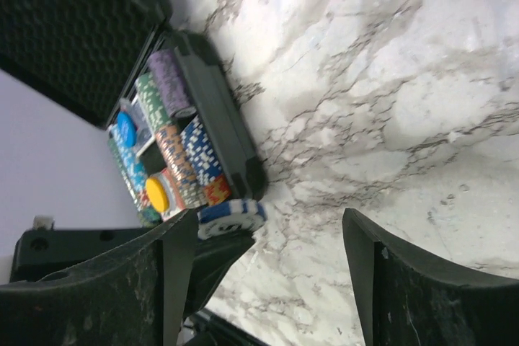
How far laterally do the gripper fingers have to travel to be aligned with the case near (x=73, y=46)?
Left 28.5 cm.

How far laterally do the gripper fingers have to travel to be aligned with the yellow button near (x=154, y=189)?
Left 16.8 cm.

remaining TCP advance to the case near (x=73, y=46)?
33.3 cm.

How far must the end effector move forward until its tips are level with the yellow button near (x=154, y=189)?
17.6 cm.

